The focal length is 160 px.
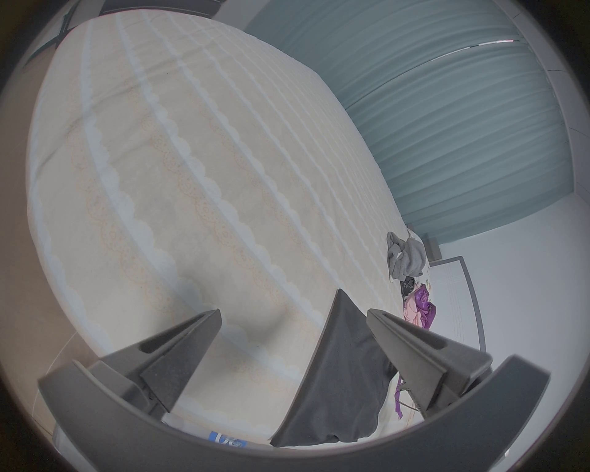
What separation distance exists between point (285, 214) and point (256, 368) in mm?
180

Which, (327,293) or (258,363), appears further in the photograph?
(327,293)

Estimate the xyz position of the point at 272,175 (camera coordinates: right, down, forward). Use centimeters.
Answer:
(-3.0, -8.5, 21.2)

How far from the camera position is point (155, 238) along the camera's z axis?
9.9 cm

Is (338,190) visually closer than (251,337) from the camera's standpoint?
No

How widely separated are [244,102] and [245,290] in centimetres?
28.6

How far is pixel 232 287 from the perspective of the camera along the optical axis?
0.443 ft

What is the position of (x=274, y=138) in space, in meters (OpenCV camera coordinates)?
(-0.033, -0.163, 0.239)

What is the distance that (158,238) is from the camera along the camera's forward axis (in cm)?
10.0

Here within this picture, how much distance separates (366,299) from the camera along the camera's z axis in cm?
31.1

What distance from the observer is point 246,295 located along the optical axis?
0.467 feet

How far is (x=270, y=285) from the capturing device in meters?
0.164

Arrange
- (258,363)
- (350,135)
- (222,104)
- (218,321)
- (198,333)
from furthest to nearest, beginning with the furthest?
1. (350,135)
2. (222,104)
3. (258,363)
4. (218,321)
5. (198,333)

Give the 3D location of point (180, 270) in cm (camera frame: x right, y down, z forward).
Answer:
(-8.9, 2.7, 10.8)

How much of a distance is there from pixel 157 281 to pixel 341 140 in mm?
634

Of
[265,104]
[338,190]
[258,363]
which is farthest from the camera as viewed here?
[338,190]

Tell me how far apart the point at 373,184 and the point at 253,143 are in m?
0.650

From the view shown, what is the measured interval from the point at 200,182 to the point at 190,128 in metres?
0.073

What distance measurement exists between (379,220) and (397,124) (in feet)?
3.885

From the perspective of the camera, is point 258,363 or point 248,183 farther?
point 248,183

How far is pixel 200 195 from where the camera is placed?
0.134 meters

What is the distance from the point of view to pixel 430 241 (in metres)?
1.398

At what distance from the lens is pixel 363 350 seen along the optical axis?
232 mm
